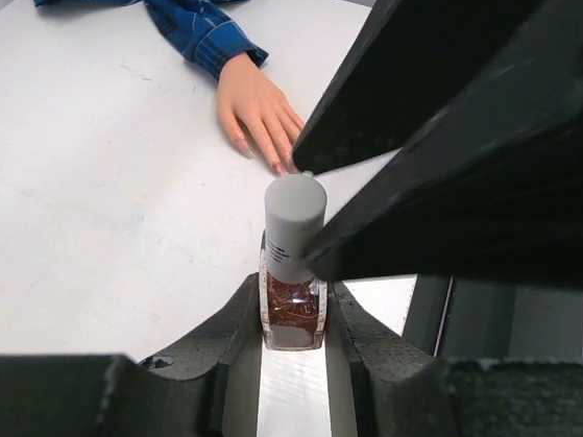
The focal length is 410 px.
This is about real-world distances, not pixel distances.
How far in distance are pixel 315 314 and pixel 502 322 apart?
1.111 feet

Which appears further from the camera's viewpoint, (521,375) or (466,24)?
(466,24)

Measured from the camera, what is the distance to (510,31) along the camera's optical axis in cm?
9.2

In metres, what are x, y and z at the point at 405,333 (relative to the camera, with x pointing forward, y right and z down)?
(0.391, 0.111, 0.112)

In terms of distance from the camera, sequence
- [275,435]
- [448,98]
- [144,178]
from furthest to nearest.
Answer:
[144,178], [275,435], [448,98]

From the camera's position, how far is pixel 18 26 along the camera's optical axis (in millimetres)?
620

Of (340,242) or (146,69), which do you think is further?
(146,69)

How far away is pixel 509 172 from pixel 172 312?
0.379m

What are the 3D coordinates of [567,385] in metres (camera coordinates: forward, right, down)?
(0.032, 0.023, 0.014)

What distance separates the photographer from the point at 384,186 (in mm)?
79

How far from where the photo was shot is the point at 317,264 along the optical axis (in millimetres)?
99

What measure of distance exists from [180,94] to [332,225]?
512 mm

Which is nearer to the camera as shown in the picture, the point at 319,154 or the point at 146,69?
the point at 319,154

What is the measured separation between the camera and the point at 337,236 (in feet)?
0.297

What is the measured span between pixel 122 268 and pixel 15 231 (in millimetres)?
130

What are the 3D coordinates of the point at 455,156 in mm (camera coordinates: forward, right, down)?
(64, 26, -10)

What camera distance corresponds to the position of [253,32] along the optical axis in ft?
2.058

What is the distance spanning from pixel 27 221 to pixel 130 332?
0.180m

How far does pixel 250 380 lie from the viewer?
97 mm

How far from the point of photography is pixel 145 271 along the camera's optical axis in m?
0.418

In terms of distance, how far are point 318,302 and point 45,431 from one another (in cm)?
9.9

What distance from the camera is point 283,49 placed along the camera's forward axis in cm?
60.9

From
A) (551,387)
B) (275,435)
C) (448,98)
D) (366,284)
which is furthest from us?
(366,284)
